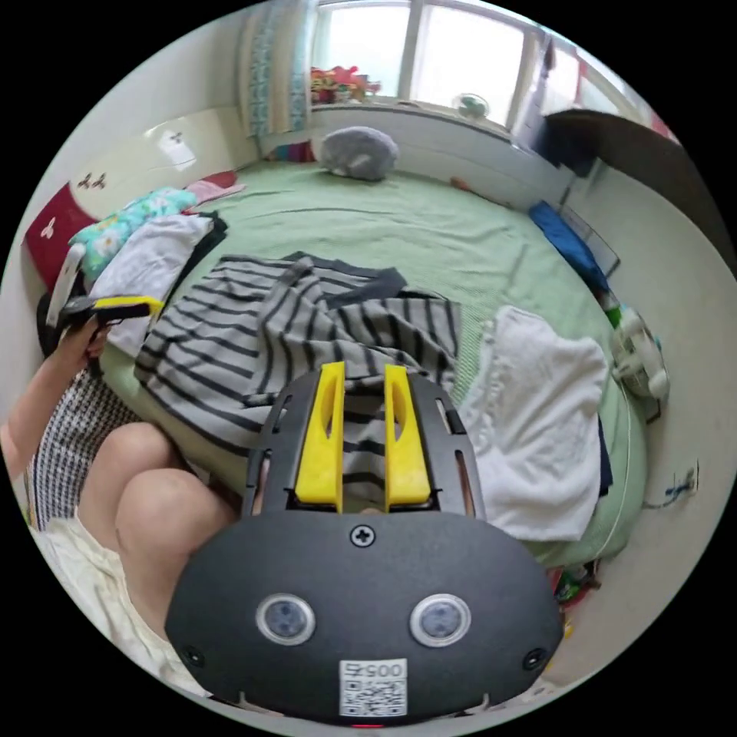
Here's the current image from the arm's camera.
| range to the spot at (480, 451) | 0.23 meters |
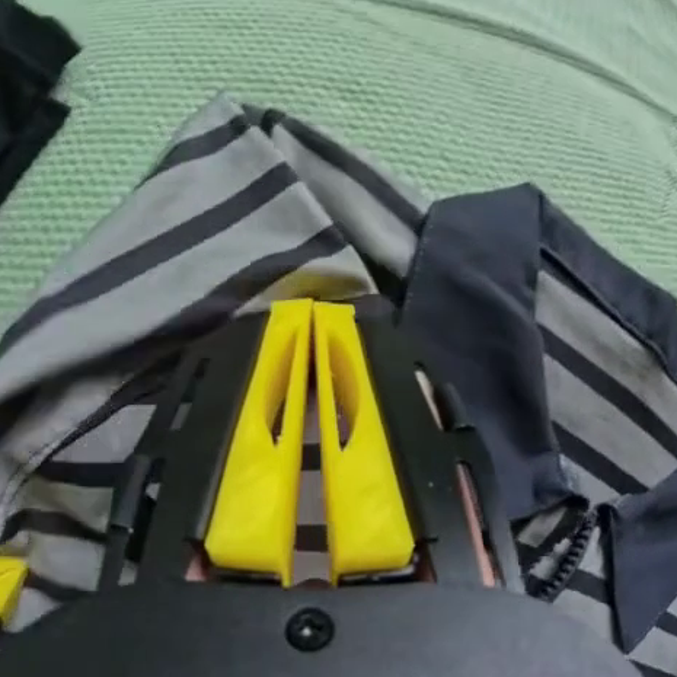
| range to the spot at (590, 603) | 0.16 meters |
